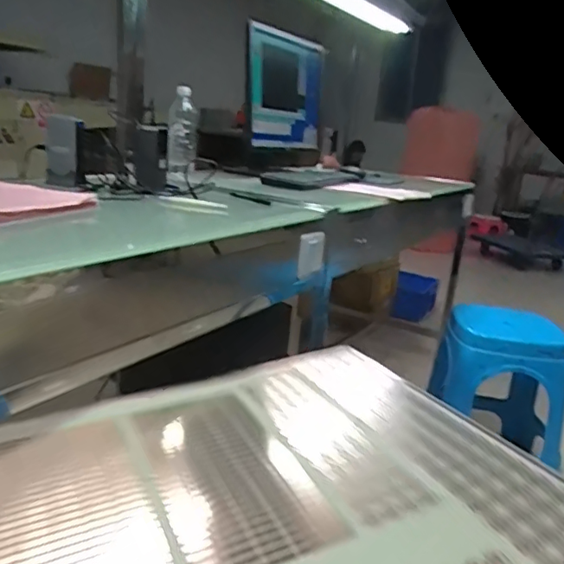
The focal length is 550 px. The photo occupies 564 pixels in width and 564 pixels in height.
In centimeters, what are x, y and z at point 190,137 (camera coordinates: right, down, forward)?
(-25.0, -39.6, 149.4)

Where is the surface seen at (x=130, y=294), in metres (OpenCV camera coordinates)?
(-0.192, 0.016, 0.690)

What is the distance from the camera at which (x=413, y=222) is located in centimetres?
240.2

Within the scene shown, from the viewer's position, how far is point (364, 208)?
1221 millimetres

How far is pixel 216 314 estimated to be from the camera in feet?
2.850

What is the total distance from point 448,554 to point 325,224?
0.840 metres

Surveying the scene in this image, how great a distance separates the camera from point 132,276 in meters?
0.685

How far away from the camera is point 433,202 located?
2.432 metres

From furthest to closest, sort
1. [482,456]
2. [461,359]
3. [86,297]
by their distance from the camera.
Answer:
[461,359] → [86,297] → [482,456]

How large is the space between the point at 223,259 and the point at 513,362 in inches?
32.78

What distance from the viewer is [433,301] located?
2.808 meters

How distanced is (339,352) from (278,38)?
3.945ft

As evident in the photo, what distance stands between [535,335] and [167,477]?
1.102 meters

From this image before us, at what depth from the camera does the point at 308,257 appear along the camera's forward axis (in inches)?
41.34

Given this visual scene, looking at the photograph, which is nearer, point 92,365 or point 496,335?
point 92,365

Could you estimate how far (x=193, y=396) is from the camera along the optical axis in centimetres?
57.0

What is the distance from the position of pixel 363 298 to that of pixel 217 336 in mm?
1758

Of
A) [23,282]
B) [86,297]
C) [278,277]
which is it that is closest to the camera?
[23,282]

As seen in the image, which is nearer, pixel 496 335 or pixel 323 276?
pixel 323 276

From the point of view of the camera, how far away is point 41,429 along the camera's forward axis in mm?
513

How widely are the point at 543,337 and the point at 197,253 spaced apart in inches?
38.59

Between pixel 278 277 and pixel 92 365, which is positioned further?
pixel 278 277

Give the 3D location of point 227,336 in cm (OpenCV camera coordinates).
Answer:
(-9.0, 9.0, 90.9)
